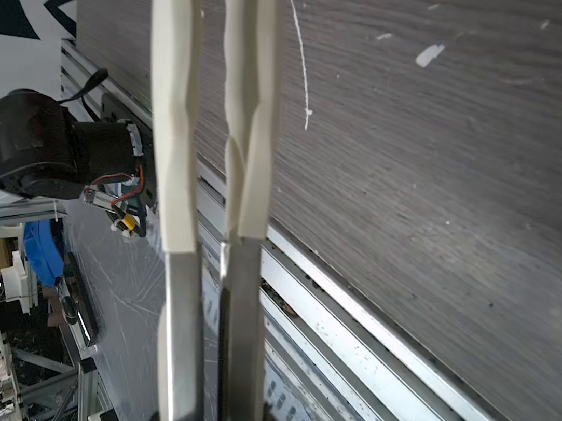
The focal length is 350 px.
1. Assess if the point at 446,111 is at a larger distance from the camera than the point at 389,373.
nope
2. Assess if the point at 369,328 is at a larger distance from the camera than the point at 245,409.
yep
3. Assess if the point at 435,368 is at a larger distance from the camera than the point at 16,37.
nope
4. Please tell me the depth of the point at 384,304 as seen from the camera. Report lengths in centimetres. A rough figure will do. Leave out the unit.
21
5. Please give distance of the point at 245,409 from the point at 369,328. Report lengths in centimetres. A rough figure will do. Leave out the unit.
16
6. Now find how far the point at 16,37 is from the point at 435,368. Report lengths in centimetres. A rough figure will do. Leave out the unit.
66
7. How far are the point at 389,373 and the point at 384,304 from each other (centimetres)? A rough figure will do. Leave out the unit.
4
